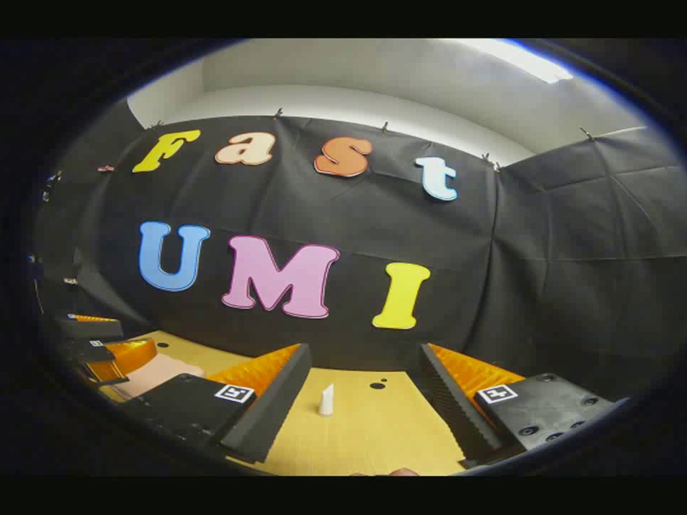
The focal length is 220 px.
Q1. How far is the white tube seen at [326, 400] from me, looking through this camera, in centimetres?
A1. Approximately 42.4 cm.

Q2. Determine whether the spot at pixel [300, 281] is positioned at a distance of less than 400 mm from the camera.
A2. Nope.

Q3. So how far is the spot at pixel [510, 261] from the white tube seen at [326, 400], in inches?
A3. Approximately 34.3 in.

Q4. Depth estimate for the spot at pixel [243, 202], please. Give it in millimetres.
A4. Approximately 731 mm.

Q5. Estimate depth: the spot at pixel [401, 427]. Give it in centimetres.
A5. Approximately 40.4 cm.

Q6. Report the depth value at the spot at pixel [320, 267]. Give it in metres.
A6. Approximately 0.714 m.

